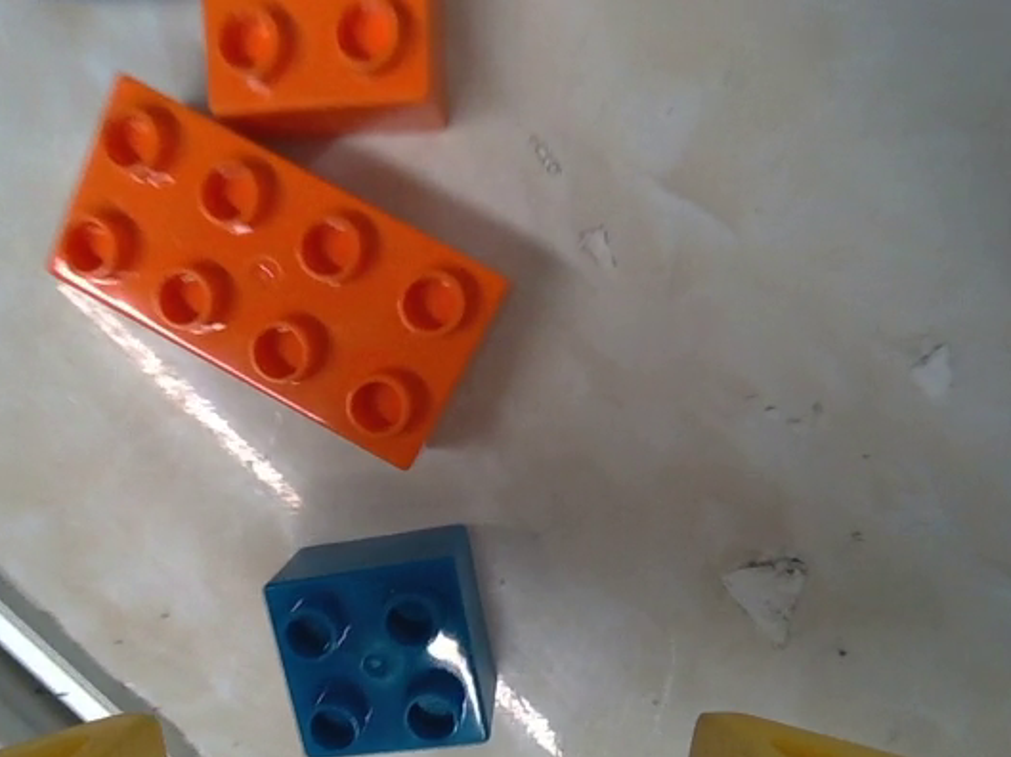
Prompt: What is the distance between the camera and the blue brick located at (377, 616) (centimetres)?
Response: Close to 11.8 cm.

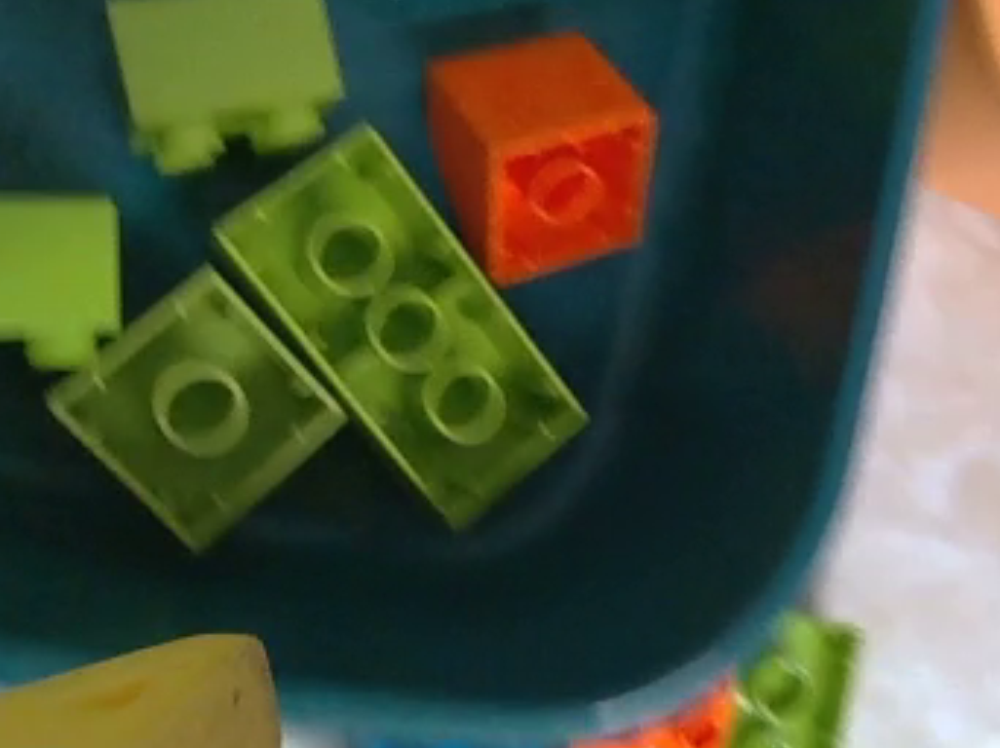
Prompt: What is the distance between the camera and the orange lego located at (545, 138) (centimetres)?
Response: Close to 20.0 cm.

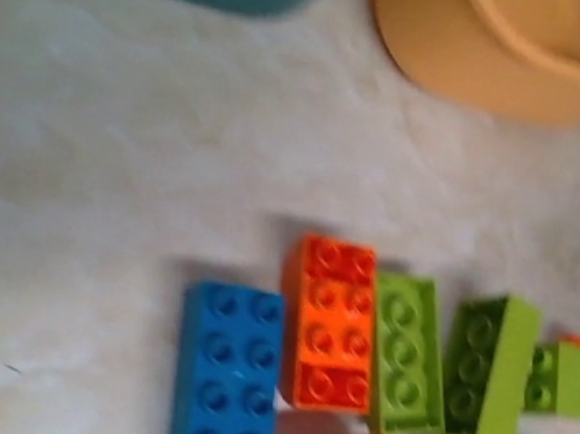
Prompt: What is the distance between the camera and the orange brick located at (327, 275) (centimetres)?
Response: Close to 24.1 cm.

